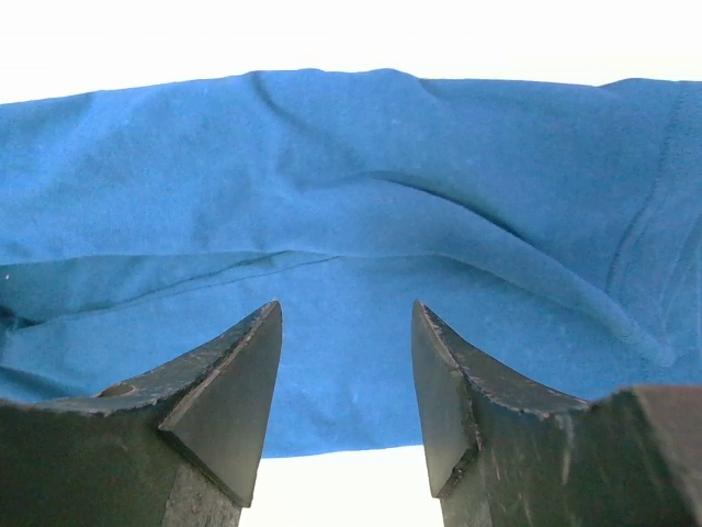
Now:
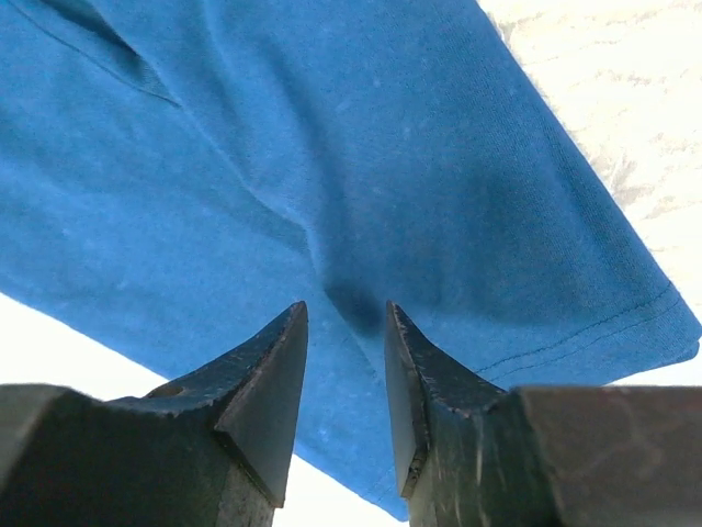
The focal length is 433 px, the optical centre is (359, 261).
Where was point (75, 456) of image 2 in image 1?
on the gripper
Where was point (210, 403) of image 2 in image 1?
on the gripper
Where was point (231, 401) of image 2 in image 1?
on the gripper
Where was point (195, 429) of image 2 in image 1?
on the gripper
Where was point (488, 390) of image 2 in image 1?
on the gripper
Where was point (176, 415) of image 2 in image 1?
on the gripper
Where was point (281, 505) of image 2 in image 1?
on the gripper
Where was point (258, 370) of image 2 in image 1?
on the gripper
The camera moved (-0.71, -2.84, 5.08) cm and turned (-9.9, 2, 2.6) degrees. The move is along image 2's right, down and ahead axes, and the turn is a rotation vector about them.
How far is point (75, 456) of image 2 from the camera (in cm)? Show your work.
Match in image 1: it moves with the camera, so can't triangulate
Depth: about 3.6 cm
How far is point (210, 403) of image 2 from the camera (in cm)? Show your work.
Match in image 1: it moves with the camera, so can't triangulate
Depth: about 6.0 cm
